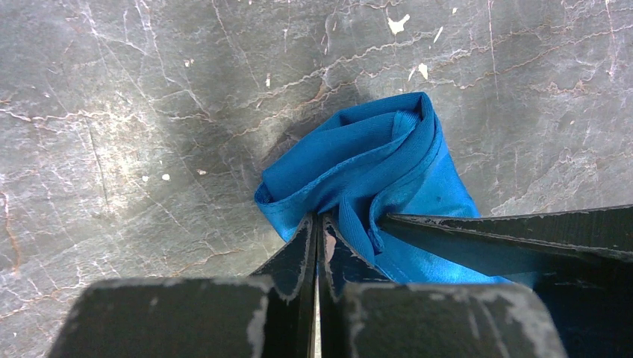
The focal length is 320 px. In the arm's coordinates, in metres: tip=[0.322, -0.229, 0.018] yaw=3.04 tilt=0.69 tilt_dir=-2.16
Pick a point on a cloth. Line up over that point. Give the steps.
Cloth: pixel (368, 168)
Where the gripper would land: (311, 213)
Offset right in the picture ≈ 0.014 m
Offset up in the picture ≈ 0.028 m
Picture right, in the arm's axes = (cos(yaw), sin(yaw)) = (cos(3.04), sin(3.04)) = (-0.995, 0.101)
Picture up, in the arm's axes = (-sin(yaw), cos(yaw)) = (-0.101, -0.995)
Move = offset right × picture right + offset up × picture up = 0.014 × (-0.995, 0.101) + 0.028 × (-0.101, -0.995) = (-0.017, -0.026) m
Target = tip + move = (0.322, -0.229) + (-0.017, -0.026) = (0.305, -0.255) m
Length of the move = √((-0.017)² + (-0.026)²) = 0.031 m
Lined up to begin with (within 0.02 m)? 0.031 ≥ 0.02, so no
